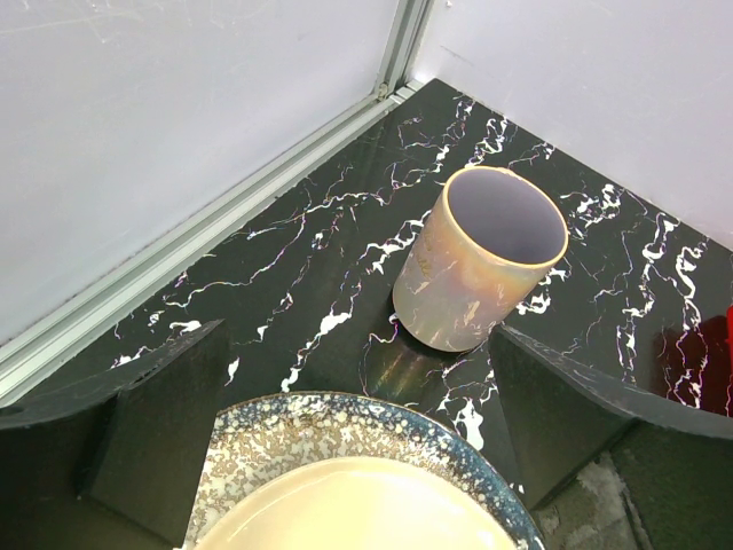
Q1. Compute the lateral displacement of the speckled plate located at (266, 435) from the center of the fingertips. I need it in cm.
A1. 5.9 to the left

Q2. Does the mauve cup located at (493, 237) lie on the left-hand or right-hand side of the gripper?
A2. right

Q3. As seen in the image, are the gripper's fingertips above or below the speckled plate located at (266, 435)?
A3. above

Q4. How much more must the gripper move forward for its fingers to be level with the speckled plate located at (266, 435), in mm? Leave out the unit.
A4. 18

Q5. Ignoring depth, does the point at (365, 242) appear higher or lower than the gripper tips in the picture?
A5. higher

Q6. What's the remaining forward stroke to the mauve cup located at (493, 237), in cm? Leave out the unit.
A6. 15.9

